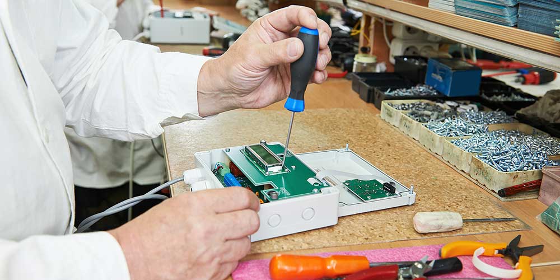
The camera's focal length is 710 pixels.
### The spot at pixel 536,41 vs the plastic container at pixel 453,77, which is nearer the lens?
The spot at pixel 536,41 is closest.

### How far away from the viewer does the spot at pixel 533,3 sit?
The camera is 37.7 inches from the spot at pixel 533,3.

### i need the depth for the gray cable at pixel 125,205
Roughly 38.6 inches.

